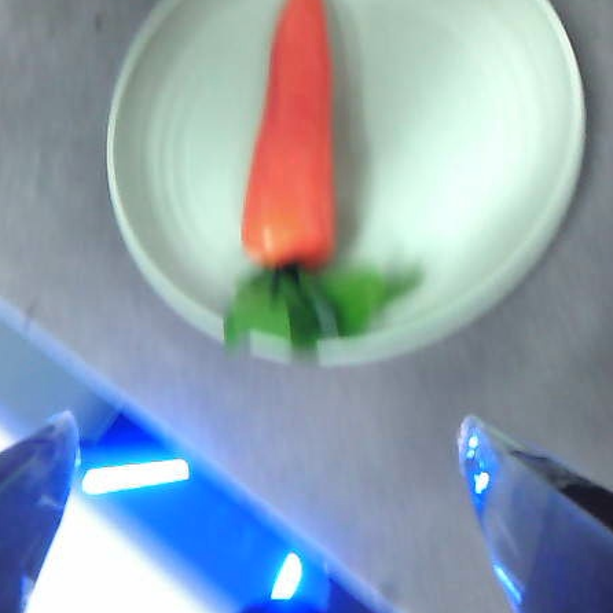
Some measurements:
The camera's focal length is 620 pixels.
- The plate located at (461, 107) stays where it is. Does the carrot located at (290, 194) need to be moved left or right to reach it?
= right
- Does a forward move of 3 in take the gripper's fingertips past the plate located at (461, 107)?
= no
